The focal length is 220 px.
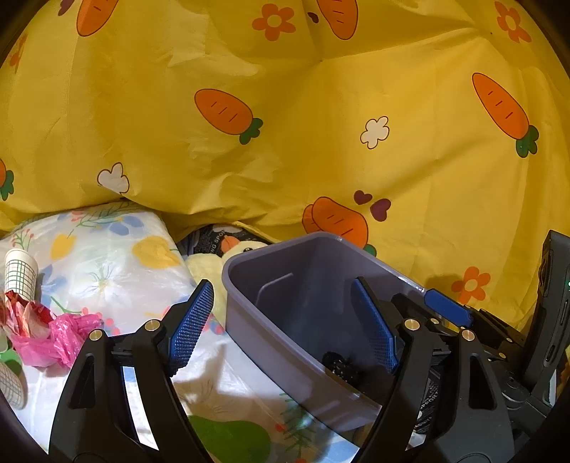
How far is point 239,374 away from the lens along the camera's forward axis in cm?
18.1

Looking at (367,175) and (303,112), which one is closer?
(367,175)

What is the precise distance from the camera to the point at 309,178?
1.560 ft

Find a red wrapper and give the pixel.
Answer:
(21, 317)

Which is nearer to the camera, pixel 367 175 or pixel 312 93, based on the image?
pixel 367 175

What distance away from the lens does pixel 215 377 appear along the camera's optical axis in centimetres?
17.1

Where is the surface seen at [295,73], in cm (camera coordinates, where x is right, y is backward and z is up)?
(3.0, -38.8, 33.3)

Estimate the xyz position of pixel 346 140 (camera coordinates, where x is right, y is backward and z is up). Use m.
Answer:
(0.129, -0.398, 0.174)

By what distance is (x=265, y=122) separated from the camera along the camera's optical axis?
0.443m

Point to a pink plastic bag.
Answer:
(53, 338)

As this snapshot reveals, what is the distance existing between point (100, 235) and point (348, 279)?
0.415 meters

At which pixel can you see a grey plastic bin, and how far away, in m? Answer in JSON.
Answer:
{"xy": [249, 306], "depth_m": 0.169}

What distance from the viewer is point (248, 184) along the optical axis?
1.677 ft

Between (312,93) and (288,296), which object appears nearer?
(288,296)

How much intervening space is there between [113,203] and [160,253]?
0.174 m

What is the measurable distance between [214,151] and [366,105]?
32.3 centimetres

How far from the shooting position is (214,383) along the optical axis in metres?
0.165

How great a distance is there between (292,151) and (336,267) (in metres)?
0.282

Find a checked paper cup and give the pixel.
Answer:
(20, 272)

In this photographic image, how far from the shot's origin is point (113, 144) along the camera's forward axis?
0.241 m

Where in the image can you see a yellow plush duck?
(235,249)

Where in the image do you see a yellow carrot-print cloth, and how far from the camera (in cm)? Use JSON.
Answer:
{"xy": [321, 125], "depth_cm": 43.0}

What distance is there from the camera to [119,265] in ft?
0.762
